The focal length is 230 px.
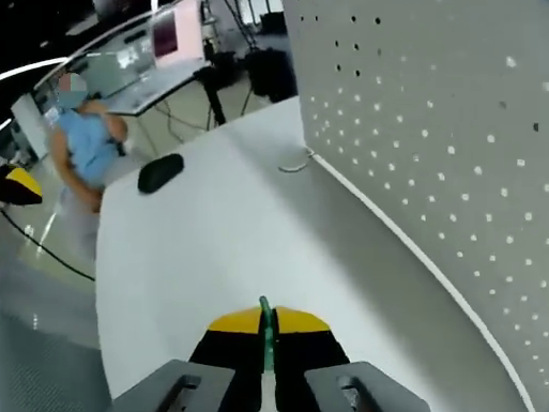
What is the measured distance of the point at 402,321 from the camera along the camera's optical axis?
0.169 metres

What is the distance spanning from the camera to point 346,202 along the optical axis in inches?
10.77

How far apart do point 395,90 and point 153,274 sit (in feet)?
1.066

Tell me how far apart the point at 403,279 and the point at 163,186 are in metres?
0.386

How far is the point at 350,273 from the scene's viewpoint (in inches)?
8.44

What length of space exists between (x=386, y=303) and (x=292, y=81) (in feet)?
8.378

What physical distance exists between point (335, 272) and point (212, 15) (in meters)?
4.295

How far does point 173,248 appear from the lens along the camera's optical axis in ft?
0.896

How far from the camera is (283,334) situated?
0.080m

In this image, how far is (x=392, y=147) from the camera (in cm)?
18.2

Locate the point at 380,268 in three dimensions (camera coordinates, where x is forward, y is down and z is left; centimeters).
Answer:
(21.1, 6.4, -11.0)

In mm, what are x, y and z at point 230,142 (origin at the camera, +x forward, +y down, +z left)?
(417, -121, 84)

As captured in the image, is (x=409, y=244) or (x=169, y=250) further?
(x=169, y=250)

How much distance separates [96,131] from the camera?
861mm

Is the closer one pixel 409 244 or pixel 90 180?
pixel 409 244

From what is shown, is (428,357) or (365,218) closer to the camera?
(428,357)

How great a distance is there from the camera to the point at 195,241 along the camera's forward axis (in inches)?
10.87

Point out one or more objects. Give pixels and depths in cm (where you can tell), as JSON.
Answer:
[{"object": "thin green hook", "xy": [264, 310]}, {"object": "black mouse", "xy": [159, 173], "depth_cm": 36.4}, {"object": "thin cable", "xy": [291, 170]}, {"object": "plate", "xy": [457, 152], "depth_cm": 11.8}]
